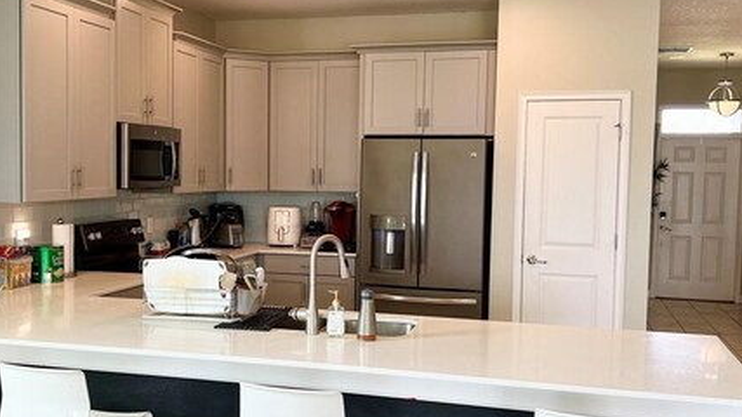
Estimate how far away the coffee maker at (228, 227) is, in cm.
629.3
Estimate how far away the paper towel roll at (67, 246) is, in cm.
446.1
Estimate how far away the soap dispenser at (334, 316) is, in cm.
298.0
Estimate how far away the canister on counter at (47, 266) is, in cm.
420.7
